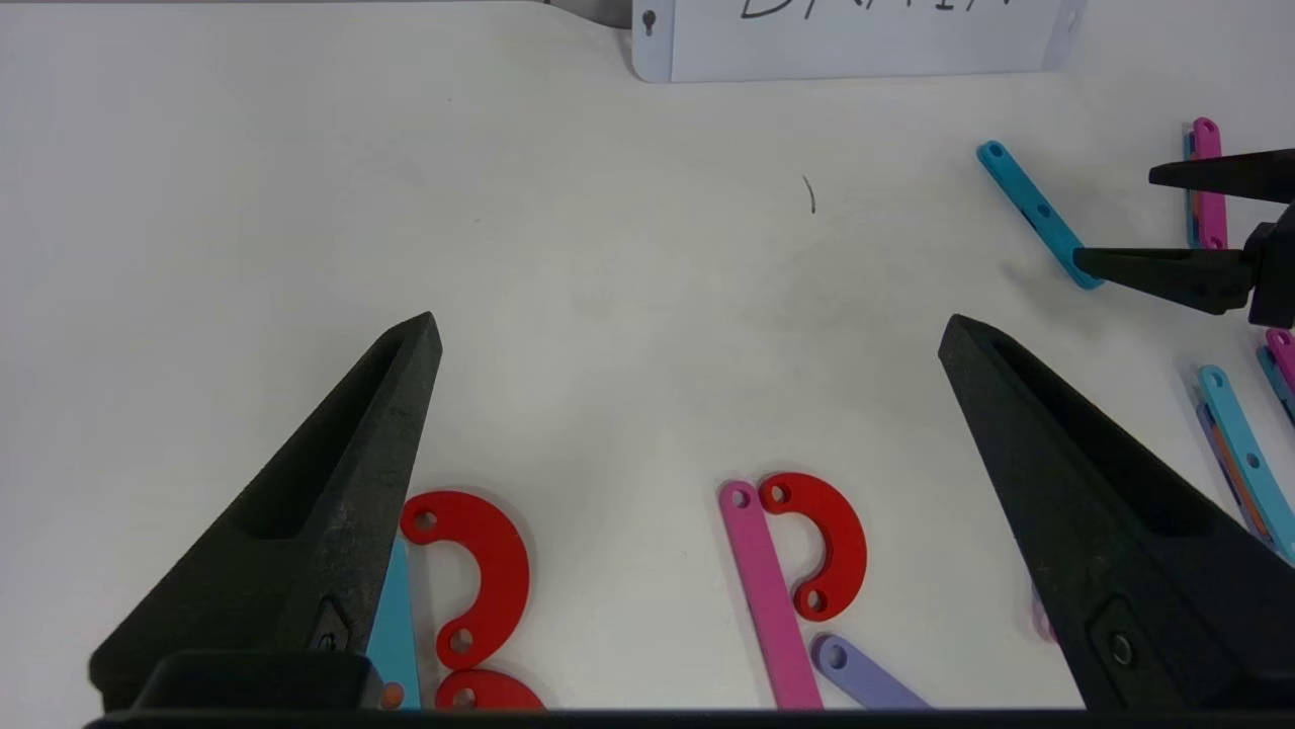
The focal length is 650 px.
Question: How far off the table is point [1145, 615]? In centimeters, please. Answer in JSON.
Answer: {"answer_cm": 23.1}

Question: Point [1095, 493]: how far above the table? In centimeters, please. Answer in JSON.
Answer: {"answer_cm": 22.8}

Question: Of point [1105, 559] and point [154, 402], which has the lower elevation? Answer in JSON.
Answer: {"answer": "point [154, 402]"}

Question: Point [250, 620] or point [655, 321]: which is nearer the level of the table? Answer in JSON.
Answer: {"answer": "point [655, 321]"}

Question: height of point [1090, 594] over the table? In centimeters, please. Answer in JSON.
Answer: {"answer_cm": 22.2}

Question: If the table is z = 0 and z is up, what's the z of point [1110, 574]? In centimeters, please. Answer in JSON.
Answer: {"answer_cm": 22.7}

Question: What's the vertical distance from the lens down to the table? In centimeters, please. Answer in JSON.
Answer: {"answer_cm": 29.6}

